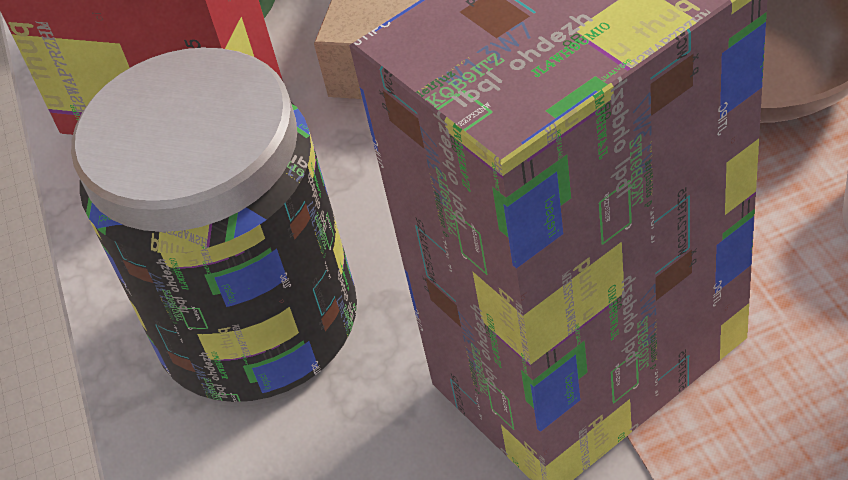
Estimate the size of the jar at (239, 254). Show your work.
Real size ≈ 13.2 cm
Edge pixels: (143, 61), (303, 382)
Size in the image = √((303 − 143)² + (382 − 61)²) = 359 px
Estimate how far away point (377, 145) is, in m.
0.42
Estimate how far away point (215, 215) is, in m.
0.45
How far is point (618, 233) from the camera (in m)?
0.41
